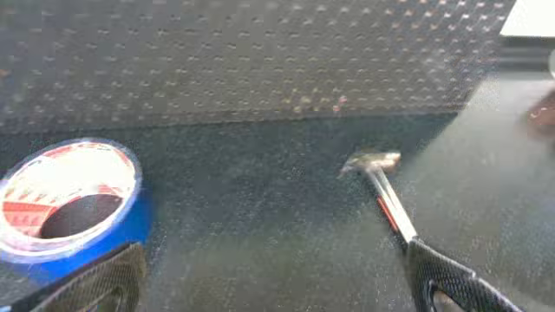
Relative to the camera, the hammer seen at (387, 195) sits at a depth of 11.8 inches.
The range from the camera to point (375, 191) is 12.1 inches.
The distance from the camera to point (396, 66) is 13.6 inches.
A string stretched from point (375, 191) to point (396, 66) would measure 6.3 inches.
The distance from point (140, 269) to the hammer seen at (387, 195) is 10.3 inches.
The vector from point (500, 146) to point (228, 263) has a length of 16.1 inches.
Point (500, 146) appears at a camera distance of 15.7 inches.
